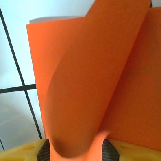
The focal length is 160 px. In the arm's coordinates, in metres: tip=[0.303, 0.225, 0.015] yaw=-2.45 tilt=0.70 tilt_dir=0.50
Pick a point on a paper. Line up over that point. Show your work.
Paper: pixel (131, 94)
Where the gripper would land: (78, 146)
Offset right in the picture: about 0.025 m
Offset up in the picture: about 0.036 m
Picture right, in the arm's axes = (cos(yaw), sin(yaw)) = (cos(-2.45), sin(-2.45)) = (-0.770, -0.638)
Picture up, in the arm's axes = (-sin(yaw), cos(yaw)) = (0.638, -0.770)
Move = offset right * picture right + offset up * picture up = 0.025 * (-0.770, -0.638) + 0.036 * (0.638, -0.770) = (0.004, -0.044) m
Goal = tip + move = (0.303, 0.225) + (0.004, -0.044) = (0.307, 0.181) m
Distance to move = sqrt(0.004^2 + (-0.044)^2) = 0.044 m
Lined up before moving (within 0.02 m)? 0.044 >= 0.02, so no
